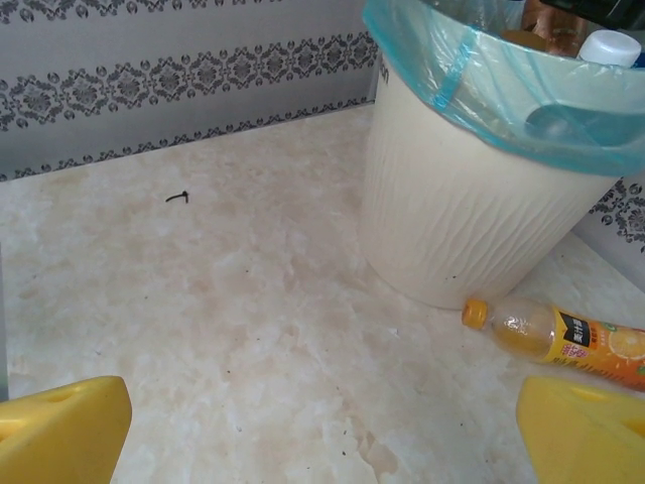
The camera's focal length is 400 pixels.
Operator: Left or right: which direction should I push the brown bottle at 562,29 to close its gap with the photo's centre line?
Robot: left
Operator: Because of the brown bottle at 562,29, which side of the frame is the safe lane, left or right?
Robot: left
